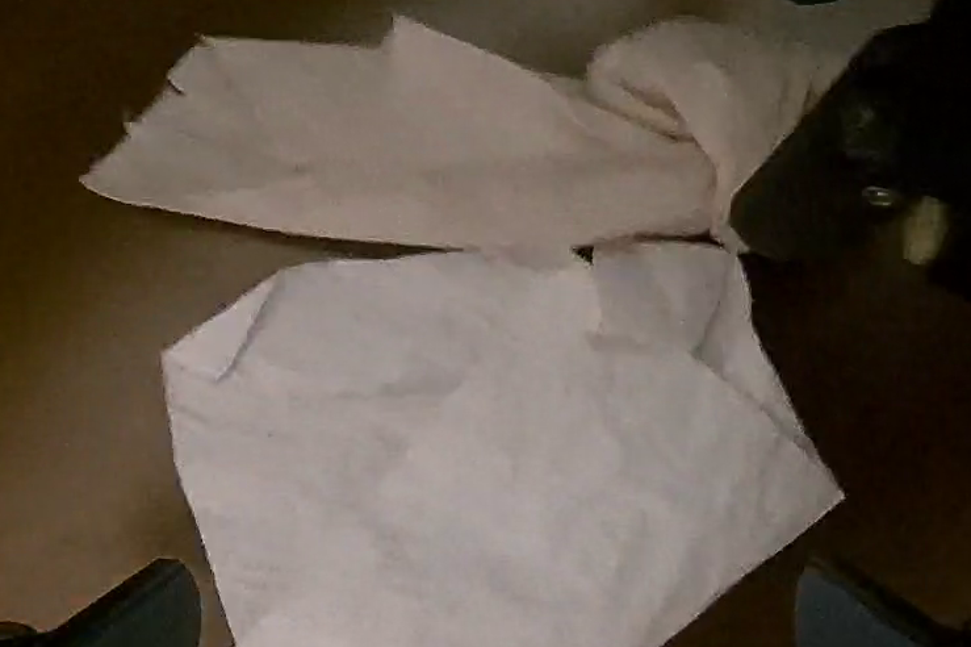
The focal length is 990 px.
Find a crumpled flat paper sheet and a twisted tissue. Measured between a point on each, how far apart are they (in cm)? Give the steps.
Crumpled flat paper sheet: at (485, 512), depth ≈ 17.8 cm
Twisted tissue: at (510, 130), depth ≈ 18.2 cm
Gap in the image plane ≈ 7.1 cm
Depth gap = 18.2 − 17.8 = 0.4 cm
Distance = √(gap in the image plane² + depth gap²) = √(7.1² + 0.4²) = 7.1 cm
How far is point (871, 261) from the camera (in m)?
0.20
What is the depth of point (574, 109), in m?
0.18
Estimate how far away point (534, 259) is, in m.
0.18
